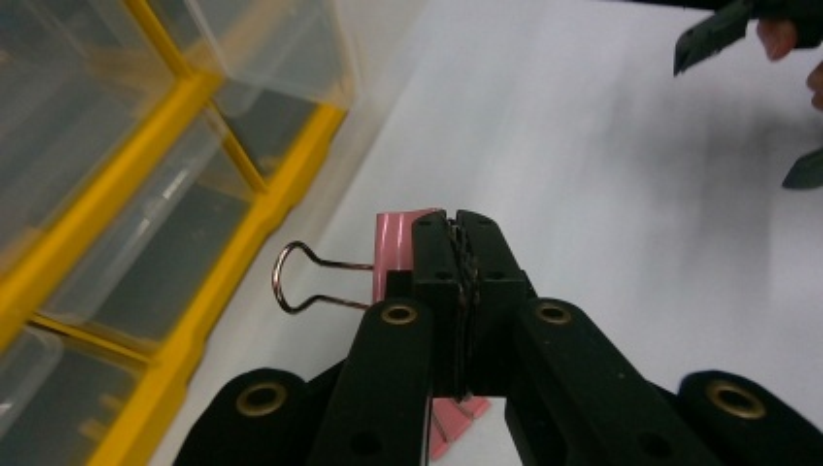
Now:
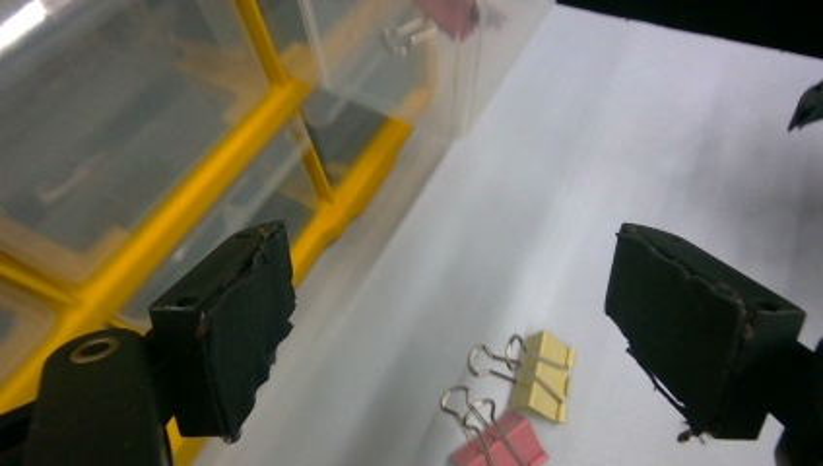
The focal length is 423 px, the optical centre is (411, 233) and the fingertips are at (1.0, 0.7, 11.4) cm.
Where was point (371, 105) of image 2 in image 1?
[293, 93]
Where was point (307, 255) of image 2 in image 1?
[246, 247]
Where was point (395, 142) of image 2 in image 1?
[327, 129]
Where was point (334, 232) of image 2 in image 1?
[273, 221]
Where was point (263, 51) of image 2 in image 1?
[163, 48]
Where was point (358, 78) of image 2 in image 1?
[270, 66]
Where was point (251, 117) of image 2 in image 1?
[159, 110]
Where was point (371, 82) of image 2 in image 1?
[287, 70]
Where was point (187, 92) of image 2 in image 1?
[95, 92]
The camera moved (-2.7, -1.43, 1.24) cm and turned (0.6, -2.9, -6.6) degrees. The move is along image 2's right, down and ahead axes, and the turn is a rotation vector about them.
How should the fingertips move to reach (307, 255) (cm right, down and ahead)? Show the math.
Match in image 1: (246, 247)
Lens distortion: small
With the camera's turn undone = (246, 247) rotated by (-0.6, 2.9, 6.6) degrees = (269, 234)
Parallax in x = 269 - 307 = -38 px
Pixels from centre = 269 - 411 = -142 px
Depth = (focal length * move right - pixels from centre * move ahead) / parallax = (423 * (-2.7) - (-142) * 1.24) / (-38) = (-1142.1 - (-176.08)) / (-38) = -966.02 / (-38) = 25.4 cm
Right of the camera = (x - centre x) * depth / focal length = (307 - 411) * 25.4 / 423 = -6.2 cm
Down from the camera = (y - centre y) * depth / focal length = (255 - 233) * 25.4 / 423 = 1.3 cm
From the fingertips = (right, down, depth) - fingertips = (-6.2, 1.3, 25.4) - (1.0, 0.7, 11.4) = (-7.2, 0.6, 14.0) cm
If I closed now, would that point be between the fingertips? no
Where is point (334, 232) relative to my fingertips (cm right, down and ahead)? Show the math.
Match in image 1: (273, 221)
Lens distortion: small
With the camera's turn undone = (273, 221) rotated by (-0.6, 2.9, 6.6) degrees = (298, 211)
Parallax in x = 298 - 334 = -36 px
Pixels from centre = 298 - 411 = -113 px
Depth = (focal length * move right - pixels from centre * move ahead) / parallax = (423 * (-2.7) - (-113) * 1.24) / (-36) = (-1142.1 - (-140.12)) / (-36) = -1001.98 / (-36) = 27.8 cm
Right of the camera = (x - centre x) * depth / focal length = (334 - 411) * 27.8 / 423 = -5.1 cm
Down from the camera = (y - centre y) * depth / focal length = (232 - 233) * 27.8 / 423 = -0.1 cm
From the fingertips = (right, down, depth) - fingertips = (-5.1, -0.1, 27.8) - (1.0, 0.7, 11.4) = (-6.1, -0.8, 16.4) cm
If I closed now, would that point be between the fingertips? no
